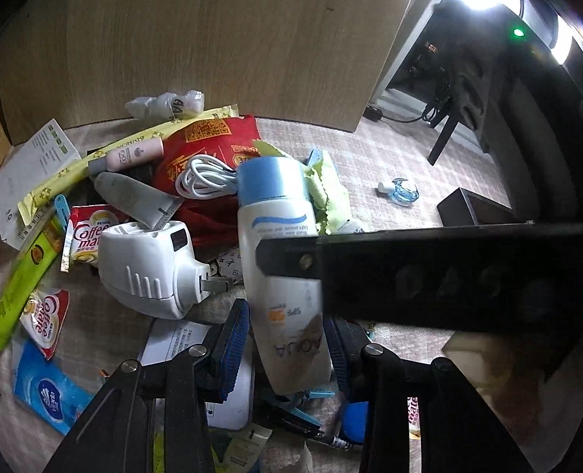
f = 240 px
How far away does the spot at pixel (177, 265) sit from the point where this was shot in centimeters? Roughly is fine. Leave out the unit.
11
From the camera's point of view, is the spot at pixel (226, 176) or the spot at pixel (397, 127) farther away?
spot at pixel (397, 127)
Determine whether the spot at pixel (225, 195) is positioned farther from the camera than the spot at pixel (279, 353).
yes
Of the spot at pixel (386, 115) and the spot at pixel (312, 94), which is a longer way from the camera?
spot at pixel (386, 115)
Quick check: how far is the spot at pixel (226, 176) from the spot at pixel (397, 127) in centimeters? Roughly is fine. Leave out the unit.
33
